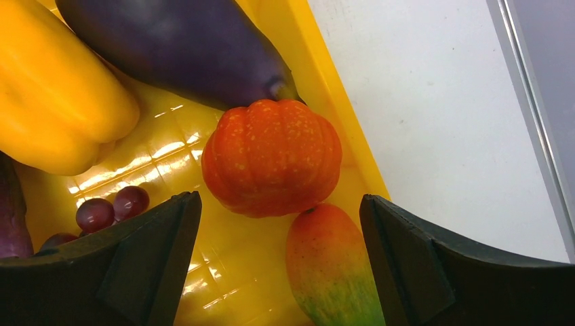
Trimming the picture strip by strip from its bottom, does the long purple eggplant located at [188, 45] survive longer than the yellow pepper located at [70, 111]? Yes.
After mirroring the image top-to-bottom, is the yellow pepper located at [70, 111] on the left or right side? Left.
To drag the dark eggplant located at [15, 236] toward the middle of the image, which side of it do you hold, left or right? Right.
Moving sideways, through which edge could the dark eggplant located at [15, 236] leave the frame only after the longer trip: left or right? Right.
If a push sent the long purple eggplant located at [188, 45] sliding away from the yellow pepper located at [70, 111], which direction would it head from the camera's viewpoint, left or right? Right.
